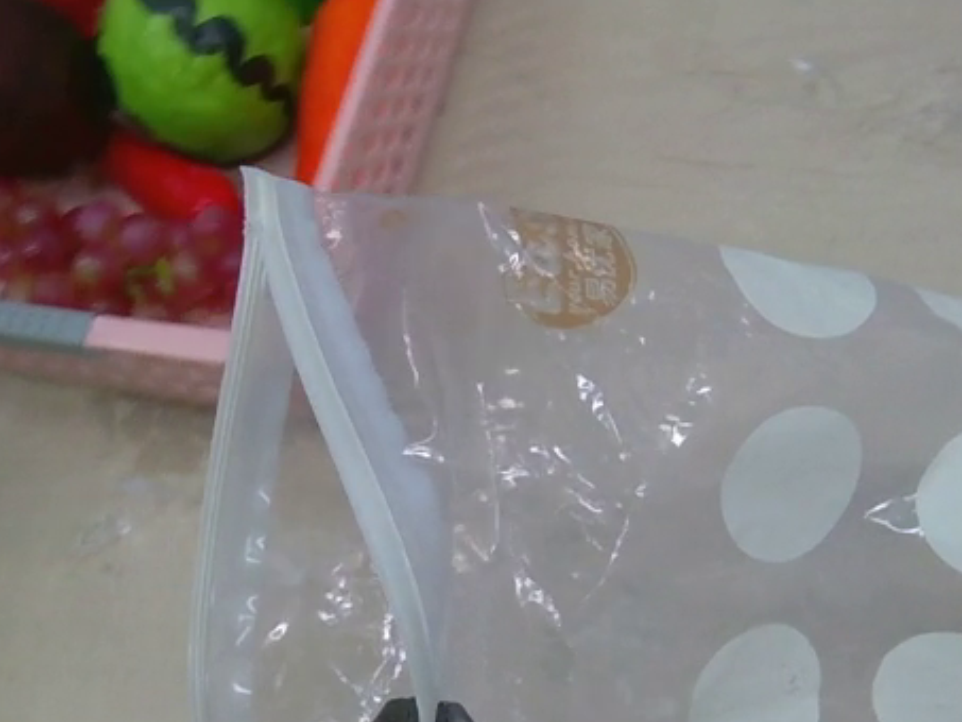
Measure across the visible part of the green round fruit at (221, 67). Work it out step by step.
Actual size ≈ 7.3 cm
Endpoints: (107, 67), (300, 67)
Size in the image = 300 - 107 = 193 px
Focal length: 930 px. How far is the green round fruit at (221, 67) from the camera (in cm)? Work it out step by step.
Depth = focal length × actual size / size in the image = 930 × 7.3 / 193 = 35.2 cm
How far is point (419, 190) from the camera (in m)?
0.383
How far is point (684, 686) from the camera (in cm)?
18.4
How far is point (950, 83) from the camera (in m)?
0.348
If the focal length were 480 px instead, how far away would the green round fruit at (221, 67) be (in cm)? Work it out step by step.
Depth = focal length × actual size / size in the image = 480 × 7.3 / 193 = 18.2 cm
